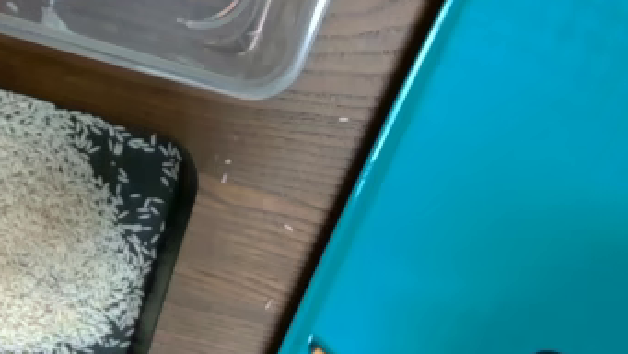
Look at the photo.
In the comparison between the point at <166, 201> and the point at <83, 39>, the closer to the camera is the point at <83, 39>.
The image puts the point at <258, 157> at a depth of 32.9 cm.
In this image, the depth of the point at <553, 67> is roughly 34.1 cm.
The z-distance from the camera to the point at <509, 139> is 34.7 cm.
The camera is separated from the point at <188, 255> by 33.6 cm.
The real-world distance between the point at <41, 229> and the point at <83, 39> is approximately 11.0 cm.
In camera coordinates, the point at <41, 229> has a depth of 31.4 cm.
